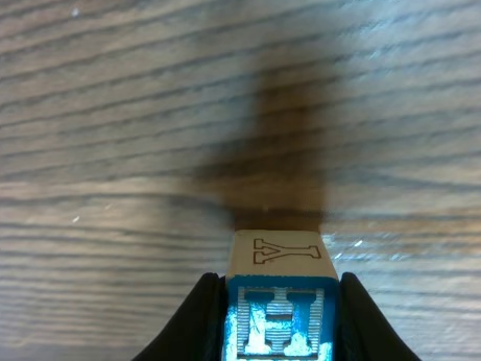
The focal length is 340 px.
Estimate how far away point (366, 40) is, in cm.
9.9
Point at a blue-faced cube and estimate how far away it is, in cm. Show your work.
Position in the image: (281, 277)
Opposite edges: (229, 295), (337, 295)
Apparent span = 337 - 229 = 108 px
Actual span ≈ 2.6 cm
Distance from the camera = focal length · actual span / apparent span = 340 · 2.6 / 108 = 8.2 cm
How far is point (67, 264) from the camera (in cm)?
13.1
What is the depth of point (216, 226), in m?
0.121
